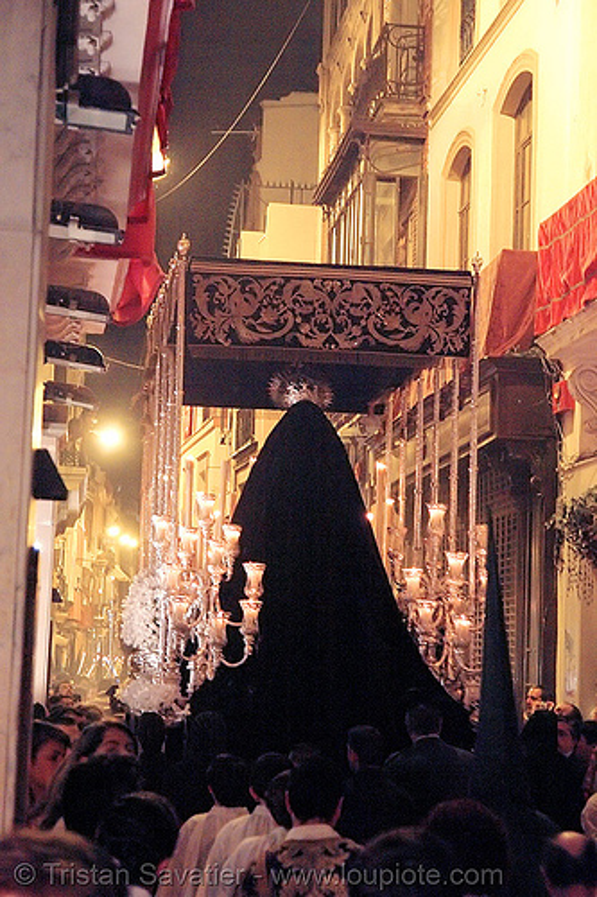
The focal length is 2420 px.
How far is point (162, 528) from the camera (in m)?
17.826
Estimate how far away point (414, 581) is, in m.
16.620
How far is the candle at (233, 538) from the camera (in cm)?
1664.4
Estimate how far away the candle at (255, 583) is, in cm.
1647.2
